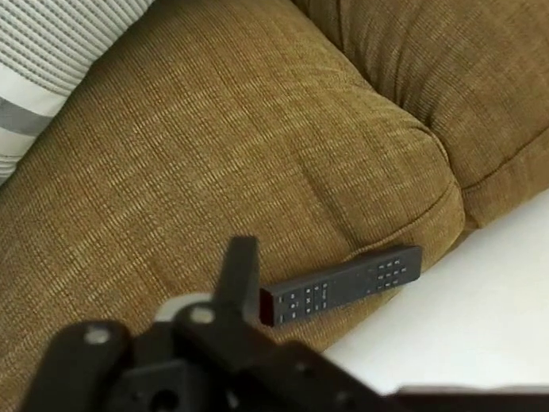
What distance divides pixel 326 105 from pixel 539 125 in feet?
0.852

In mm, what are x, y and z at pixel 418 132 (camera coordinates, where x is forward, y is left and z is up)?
(620, -156, 80)

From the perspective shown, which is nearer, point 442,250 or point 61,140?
point 61,140

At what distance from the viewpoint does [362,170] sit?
0.589 m

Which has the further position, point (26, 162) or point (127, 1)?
point (26, 162)

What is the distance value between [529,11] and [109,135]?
492 millimetres

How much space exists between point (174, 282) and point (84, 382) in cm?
45.5

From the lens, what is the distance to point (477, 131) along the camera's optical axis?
2.141 ft

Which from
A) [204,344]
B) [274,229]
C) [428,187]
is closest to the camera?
[204,344]

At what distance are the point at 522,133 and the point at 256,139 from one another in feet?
1.036

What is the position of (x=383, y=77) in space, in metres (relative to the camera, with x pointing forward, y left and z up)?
(0.705, -0.134, 0.158)

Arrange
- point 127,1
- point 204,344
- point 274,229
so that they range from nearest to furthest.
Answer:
point 204,344, point 127,1, point 274,229

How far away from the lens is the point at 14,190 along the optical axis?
574 mm

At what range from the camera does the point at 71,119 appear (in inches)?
22.98

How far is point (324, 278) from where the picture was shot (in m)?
0.569

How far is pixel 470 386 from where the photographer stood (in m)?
0.715

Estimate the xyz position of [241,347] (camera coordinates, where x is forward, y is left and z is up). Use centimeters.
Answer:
(10.4, 0.6, -2.5)

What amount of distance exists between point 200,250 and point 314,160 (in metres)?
0.145

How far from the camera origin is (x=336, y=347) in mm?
750

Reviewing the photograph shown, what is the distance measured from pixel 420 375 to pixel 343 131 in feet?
1.106

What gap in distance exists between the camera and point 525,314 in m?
0.746

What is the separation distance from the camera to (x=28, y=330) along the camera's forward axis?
527mm

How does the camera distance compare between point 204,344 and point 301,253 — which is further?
point 301,253
